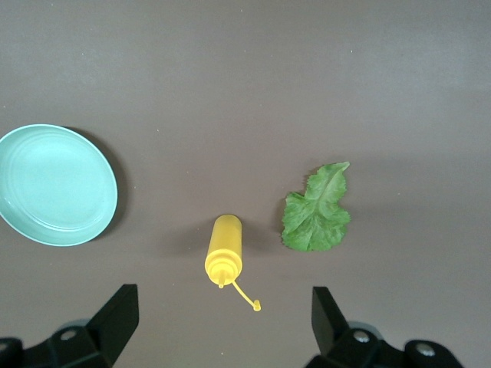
- In a left-right mirrored copy of the photo, which side of the yellow squeeze bottle at (x=224, y=258) is the leaf on, right or left?
= left
- Relative to the leaf, is a leftward gripper move in the camera view a move away from or toward it?
= away from
- Turning the picture 90 degrees anticlockwise into portrait, which half would hold the mint green plate at (x=58, y=189), the bottom or top?
= bottom
